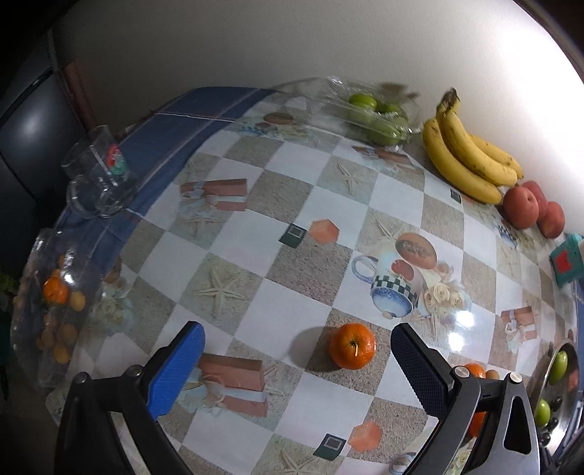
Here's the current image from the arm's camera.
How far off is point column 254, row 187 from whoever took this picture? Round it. From the lens, point column 254, row 187 is about 25 cm away.
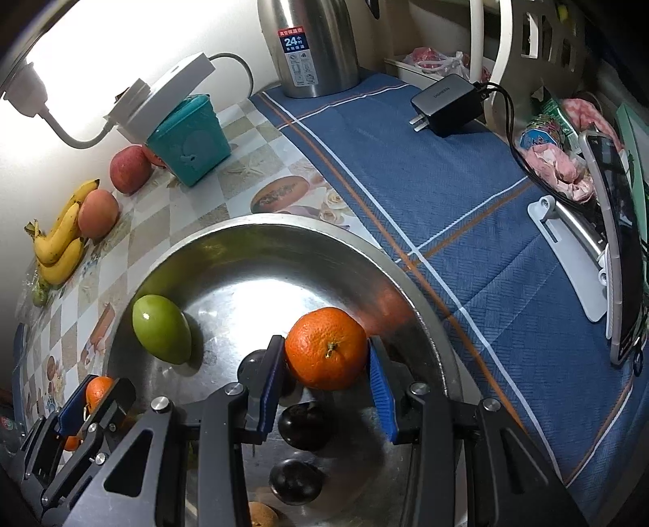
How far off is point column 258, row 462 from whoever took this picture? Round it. From the lens, point column 258, row 462 is about 12 cm away.
